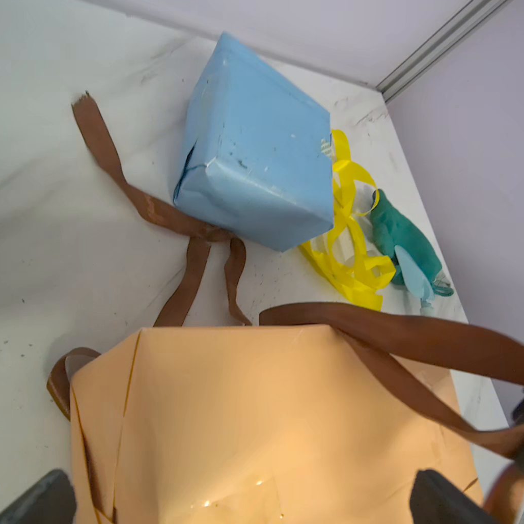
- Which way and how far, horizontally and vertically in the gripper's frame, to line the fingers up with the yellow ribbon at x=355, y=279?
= right 5.2 in and down 3.4 in
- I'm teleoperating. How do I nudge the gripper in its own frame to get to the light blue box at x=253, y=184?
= right 0.2 in, up 1.5 in and forward 8.6 in
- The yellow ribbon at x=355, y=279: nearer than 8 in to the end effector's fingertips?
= no
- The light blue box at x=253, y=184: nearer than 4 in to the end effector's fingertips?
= no
